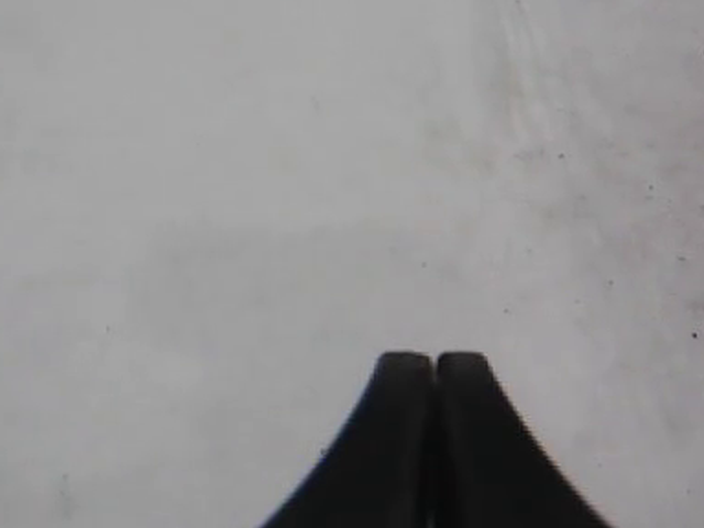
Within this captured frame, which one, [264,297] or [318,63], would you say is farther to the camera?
[318,63]

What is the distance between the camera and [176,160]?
10.73 inches

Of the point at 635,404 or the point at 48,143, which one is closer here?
the point at 635,404

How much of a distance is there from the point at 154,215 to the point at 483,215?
0.310 feet

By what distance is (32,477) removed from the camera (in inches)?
8.43

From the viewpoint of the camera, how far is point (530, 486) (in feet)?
0.28

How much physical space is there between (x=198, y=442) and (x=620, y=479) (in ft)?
0.33

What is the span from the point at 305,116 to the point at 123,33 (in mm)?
71

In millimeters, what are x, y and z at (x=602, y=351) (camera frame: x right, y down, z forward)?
(67, 23, 242)

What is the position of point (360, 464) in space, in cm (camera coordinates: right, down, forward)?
(0.1, 1.9, 9.0)

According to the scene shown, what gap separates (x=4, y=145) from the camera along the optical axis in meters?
0.27

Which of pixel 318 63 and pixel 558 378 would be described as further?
pixel 318 63

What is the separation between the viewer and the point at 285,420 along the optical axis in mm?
225

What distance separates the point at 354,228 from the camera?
0.26 metres

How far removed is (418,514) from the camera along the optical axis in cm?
8.7

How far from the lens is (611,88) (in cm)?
30.6

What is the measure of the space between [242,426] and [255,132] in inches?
3.86

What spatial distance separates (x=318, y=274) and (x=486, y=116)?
0.09 m

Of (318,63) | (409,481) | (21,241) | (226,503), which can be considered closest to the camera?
(409,481)

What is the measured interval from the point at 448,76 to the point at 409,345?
108mm

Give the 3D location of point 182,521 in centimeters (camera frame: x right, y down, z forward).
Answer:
(-3.7, 5.6, 21.0)

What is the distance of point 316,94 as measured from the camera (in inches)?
11.56

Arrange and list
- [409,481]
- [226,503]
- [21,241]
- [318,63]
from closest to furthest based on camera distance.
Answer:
[409,481], [226,503], [21,241], [318,63]
